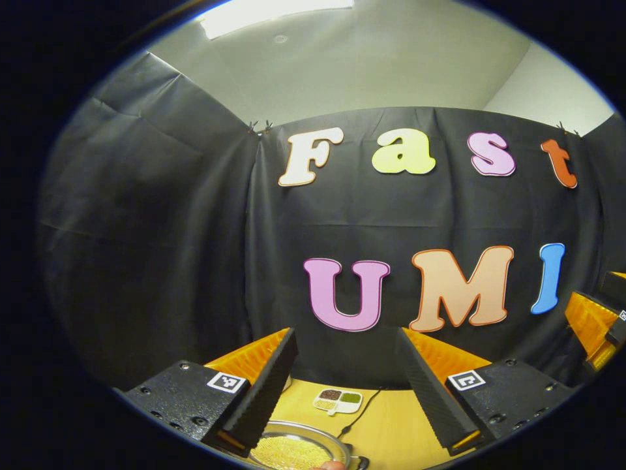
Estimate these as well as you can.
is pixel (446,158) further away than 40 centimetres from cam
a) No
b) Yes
b) Yes
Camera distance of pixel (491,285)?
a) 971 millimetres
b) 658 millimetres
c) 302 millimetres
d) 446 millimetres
d) 446 millimetres
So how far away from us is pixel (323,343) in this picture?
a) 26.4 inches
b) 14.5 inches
a) 26.4 inches
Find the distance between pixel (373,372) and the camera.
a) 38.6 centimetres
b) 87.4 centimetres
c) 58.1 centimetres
c) 58.1 centimetres
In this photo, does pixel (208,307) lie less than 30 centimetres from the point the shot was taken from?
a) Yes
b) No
b) No
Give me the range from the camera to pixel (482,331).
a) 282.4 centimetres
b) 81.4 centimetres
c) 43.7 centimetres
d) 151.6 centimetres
c) 43.7 centimetres
